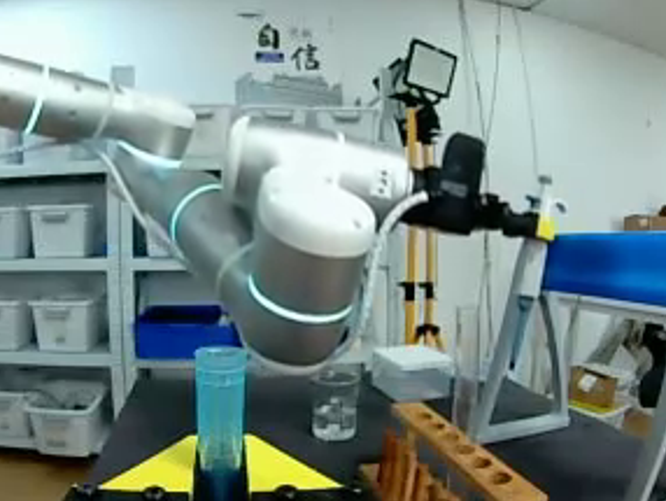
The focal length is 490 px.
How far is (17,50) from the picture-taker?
2.229 metres

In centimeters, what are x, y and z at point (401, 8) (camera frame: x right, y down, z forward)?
(48.9, -148.9, 279.2)

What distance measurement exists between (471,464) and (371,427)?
317mm

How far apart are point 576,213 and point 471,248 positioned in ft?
3.089

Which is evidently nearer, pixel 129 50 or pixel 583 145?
pixel 129 50

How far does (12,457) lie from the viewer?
1.789m

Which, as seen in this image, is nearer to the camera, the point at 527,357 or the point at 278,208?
the point at 278,208

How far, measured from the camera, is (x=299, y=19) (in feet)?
8.631

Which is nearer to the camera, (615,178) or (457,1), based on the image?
(457,1)

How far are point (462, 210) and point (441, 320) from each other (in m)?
2.401

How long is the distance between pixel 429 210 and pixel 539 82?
3.077 m

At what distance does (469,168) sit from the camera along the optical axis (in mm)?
527

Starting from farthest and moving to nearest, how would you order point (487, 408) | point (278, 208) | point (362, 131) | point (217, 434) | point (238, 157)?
1. point (362, 131)
2. point (487, 408)
3. point (238, 157)
4. point (278, 208)
5. point (217, 434)

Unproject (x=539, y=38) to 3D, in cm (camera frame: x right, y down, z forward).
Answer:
(154.1, -147.6, 307.2)

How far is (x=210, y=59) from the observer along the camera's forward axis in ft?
8.227

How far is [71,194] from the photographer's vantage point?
2.230 meters

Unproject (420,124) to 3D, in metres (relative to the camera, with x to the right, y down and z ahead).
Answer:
(0.421, -0.577, 2.222)

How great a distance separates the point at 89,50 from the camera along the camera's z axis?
2341 mm

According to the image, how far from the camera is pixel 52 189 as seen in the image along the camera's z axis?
86.84 inches

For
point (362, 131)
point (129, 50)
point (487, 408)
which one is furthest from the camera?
point (129, 50)

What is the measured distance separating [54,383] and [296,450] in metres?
1.982

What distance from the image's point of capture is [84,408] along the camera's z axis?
5.915 ft

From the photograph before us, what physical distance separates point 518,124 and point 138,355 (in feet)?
8.633
